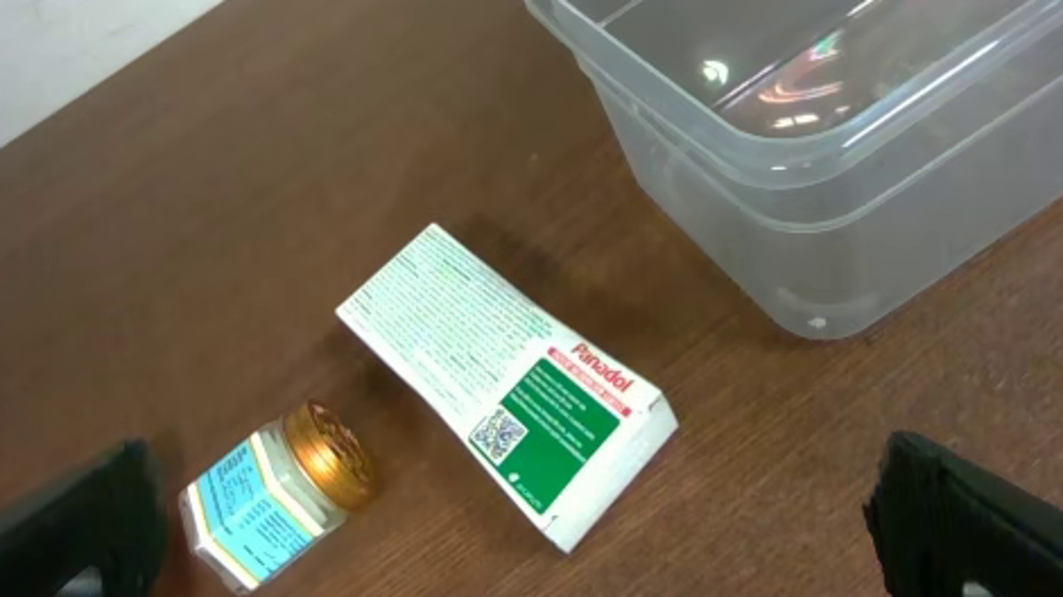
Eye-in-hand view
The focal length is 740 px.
(1) Could a parallel gripper set to 10 cm close around the white-and-green carton?
a) No b) Yes
Solution: b) Yes
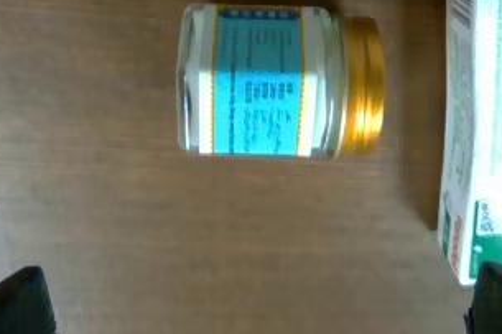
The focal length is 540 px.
(2) Could a parallel gripper set to 8 cm close around the jar?
a) Yes b) No
Solution: a) Yes
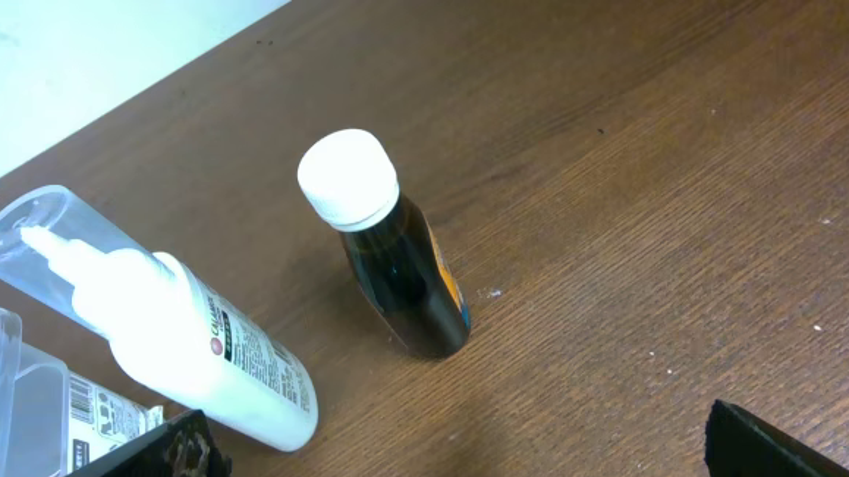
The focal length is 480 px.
(3) Could a parallel gripper set to 4 cm close around the white cap at (348, 181)?
a) No b) Yes
Solution: b) Yes
